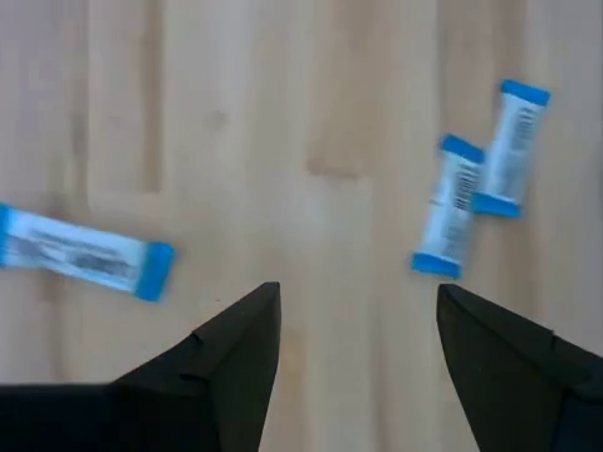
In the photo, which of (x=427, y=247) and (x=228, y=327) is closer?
(x=228, y=327)

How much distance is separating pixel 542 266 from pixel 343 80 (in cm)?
19.0

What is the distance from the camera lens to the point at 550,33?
28.4cm

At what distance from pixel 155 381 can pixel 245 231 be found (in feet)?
0.641

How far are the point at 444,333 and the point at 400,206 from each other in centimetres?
17.4

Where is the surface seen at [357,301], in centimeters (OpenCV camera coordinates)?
(3.6, 4.9, 26.1)

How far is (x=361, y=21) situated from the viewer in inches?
10.44

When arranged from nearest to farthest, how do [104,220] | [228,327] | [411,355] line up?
[228,327] → [104,220] → [411,355]

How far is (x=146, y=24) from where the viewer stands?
24.7cm

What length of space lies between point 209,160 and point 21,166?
10.3 centimetres

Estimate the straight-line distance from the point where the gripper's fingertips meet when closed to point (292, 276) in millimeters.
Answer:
150

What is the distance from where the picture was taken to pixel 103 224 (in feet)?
0.795

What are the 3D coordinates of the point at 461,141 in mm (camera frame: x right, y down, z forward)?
(108, -57, 269)

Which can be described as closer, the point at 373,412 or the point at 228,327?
the point at 228,327

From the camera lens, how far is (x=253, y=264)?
253 millimetres

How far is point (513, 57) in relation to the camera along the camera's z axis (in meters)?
0.279

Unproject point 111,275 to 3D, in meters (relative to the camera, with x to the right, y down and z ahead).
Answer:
(-0.106, 0.028, 0.232)

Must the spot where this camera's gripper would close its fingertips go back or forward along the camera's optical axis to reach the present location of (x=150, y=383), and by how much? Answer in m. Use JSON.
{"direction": "back", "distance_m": 0.051}

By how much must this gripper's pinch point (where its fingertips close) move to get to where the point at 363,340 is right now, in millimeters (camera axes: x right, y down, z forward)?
(24, 55, 153)

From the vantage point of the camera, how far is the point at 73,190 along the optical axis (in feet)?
0.789

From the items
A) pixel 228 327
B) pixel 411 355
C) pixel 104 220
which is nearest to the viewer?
pixel 228 327

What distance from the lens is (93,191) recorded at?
242mm

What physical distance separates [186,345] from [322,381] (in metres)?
0.205

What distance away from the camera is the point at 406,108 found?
0.880 feet

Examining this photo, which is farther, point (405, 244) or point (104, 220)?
point (405, 244)

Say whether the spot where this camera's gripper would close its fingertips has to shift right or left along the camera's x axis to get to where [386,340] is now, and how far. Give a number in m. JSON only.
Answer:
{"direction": "right", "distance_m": 0.040}

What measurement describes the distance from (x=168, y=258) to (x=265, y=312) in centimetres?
17.0
